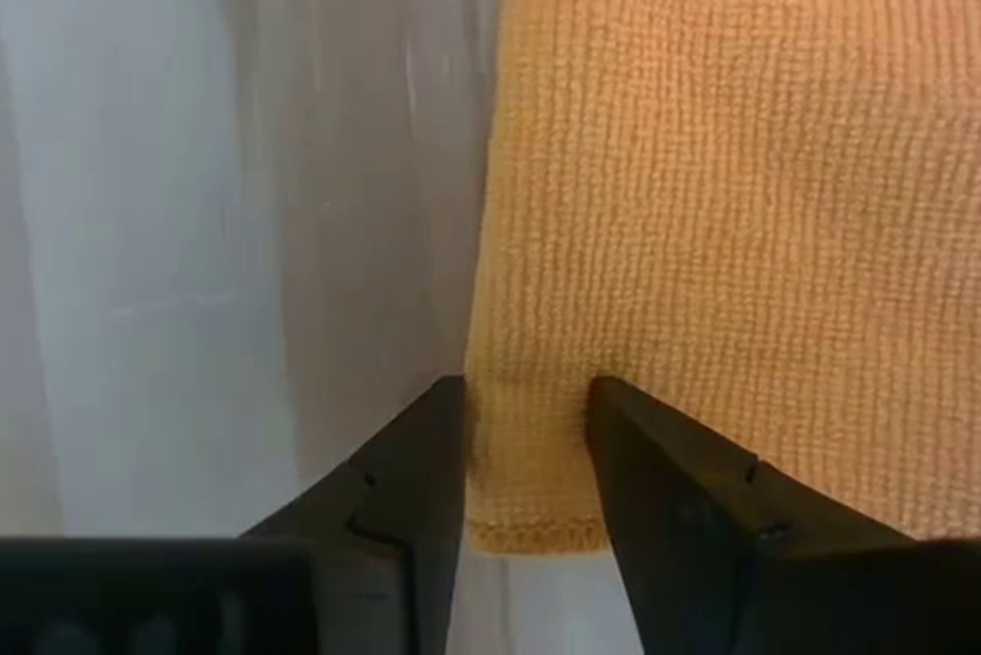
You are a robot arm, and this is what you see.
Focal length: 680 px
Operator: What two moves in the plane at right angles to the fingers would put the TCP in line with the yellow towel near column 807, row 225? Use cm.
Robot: 4.3 cm right, 2.7 cm up
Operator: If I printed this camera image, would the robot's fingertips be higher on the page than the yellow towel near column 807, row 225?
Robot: No
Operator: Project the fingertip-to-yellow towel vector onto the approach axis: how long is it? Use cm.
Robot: Approximately 0.6 cm
